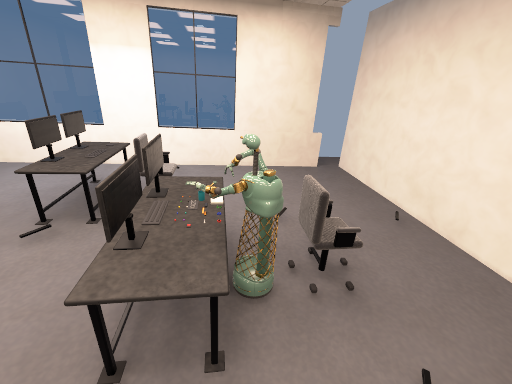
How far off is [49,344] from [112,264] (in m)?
0.932

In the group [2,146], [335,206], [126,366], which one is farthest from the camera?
[2,146]

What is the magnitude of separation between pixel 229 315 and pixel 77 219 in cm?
262.3

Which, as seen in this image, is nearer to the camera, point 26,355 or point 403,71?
point 26,355

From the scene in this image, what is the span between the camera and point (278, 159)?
6.116 metres

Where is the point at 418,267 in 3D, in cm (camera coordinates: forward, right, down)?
(281.9, 187.5, 87.1)

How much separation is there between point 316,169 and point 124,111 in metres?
4.552

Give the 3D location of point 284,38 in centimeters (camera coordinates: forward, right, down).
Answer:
(507.6, 59.2, -319.0)

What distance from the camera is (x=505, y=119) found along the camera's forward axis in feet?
8.936

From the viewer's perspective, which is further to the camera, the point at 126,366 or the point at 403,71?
the point at 403,71

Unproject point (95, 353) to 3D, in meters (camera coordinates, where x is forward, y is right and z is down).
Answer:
(1.730, -1.137, 1.144)

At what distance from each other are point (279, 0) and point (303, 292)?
5.329 meters

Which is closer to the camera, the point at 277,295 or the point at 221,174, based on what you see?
the point at 277,295

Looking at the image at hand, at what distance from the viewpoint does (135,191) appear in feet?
5.789

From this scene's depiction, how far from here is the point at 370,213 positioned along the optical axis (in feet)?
13.206

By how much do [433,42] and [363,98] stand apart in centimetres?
177.4

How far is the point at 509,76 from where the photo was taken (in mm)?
2685

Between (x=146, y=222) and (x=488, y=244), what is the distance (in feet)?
12.377

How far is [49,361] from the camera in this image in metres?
1.664

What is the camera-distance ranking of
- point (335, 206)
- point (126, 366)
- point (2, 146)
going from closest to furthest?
point (126, 366), point (335, 206), point (2, 146)

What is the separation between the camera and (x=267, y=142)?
5.903 metres

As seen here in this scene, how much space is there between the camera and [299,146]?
605.8cm

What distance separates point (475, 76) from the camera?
9.972ft
